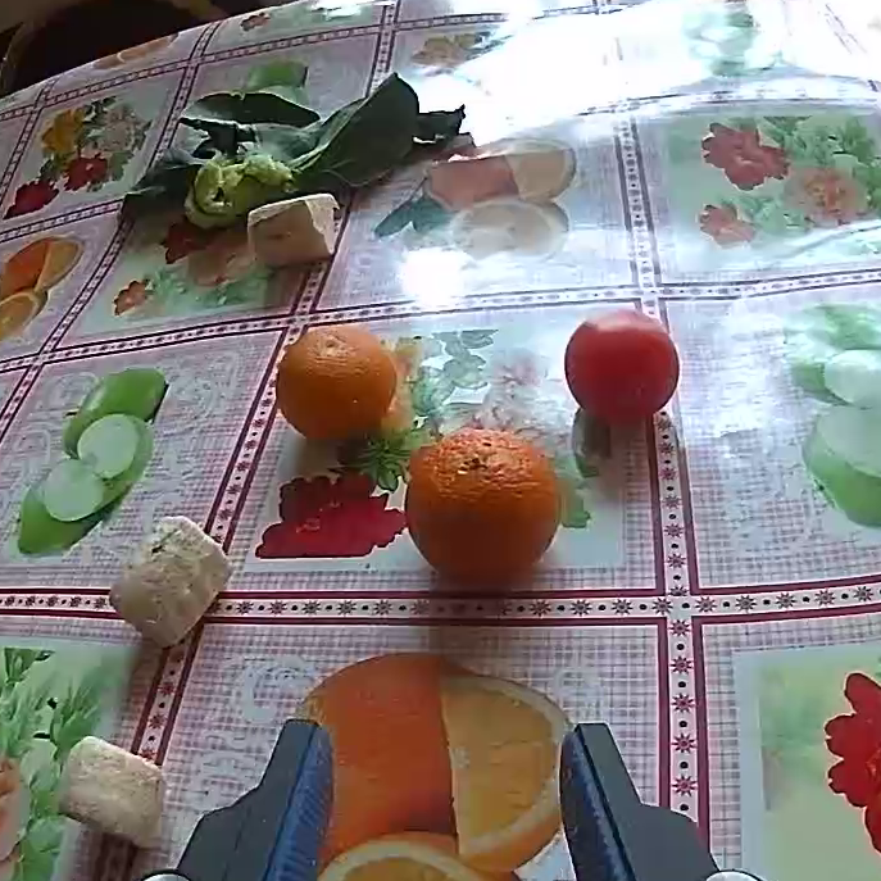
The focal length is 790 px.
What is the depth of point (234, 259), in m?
0.32
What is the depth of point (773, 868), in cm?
13.4
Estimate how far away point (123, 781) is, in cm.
15.4
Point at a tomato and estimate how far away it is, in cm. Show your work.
Location: (622, 366)
Endpoints: (564, 366), (679, 366)
Apparent size = 679 - 564 = 115 px
Actual size ≈ 3.1 cm
Distance from the camera = focal length · actual size / apparent size = 790 · 3.1 / 115 = 21.3 cm
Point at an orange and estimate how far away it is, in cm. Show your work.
Location: (337, 377)
Endpoints: (276, 382), (396, 382)
Apparent size = 396 - 276 = 120 px
Actual size ≈ 3.4 cm
Distance from the camera = focal length · actual size / apparent size = 790 · 3.4 / 120 = 22.4 cm
